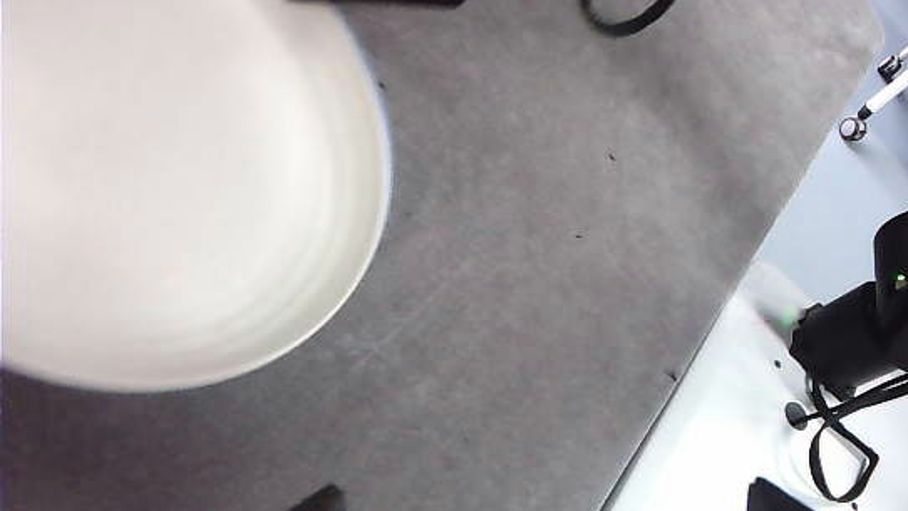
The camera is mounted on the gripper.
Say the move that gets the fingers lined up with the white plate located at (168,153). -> Left: 158 millimeters, up: 25 millimeters
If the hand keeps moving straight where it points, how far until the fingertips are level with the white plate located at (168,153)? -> 215 millimeters
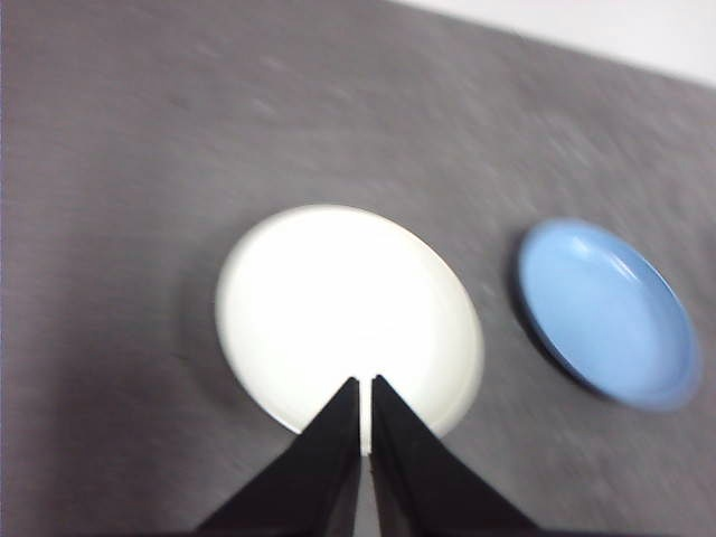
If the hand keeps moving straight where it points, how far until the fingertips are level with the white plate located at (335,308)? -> 261 millimeters
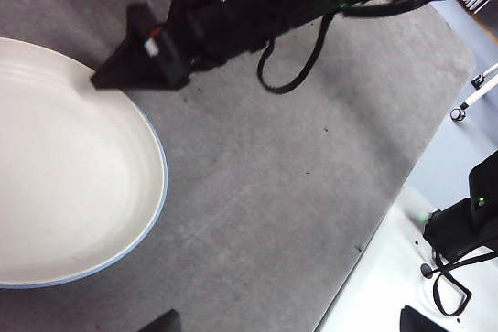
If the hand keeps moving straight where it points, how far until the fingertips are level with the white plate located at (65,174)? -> 217 millimeters
